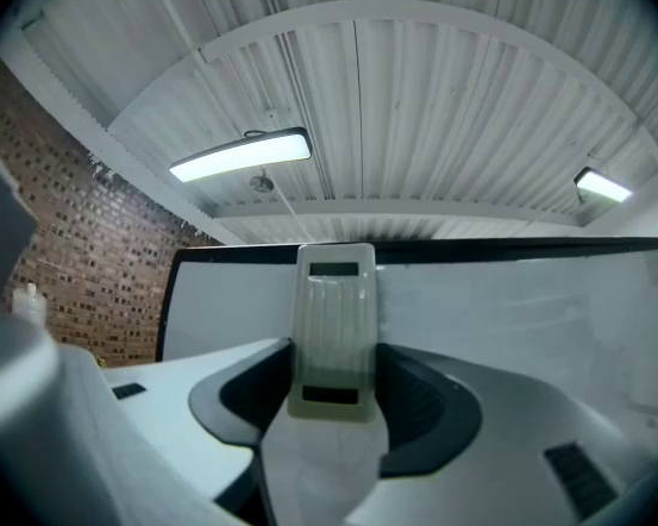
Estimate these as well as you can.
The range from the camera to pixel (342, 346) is 0.101 m.
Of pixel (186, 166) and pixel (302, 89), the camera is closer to pixel (302, 89).
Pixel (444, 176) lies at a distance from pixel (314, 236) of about 2.255 m.
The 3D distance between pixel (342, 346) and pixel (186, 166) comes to 1.596 m.
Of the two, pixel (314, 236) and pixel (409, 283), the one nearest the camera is pixel (409, 283).
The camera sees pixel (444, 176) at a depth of 1.460 m.
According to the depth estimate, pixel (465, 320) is 0.119 m from the camera.
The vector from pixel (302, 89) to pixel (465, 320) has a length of 1.400 m.
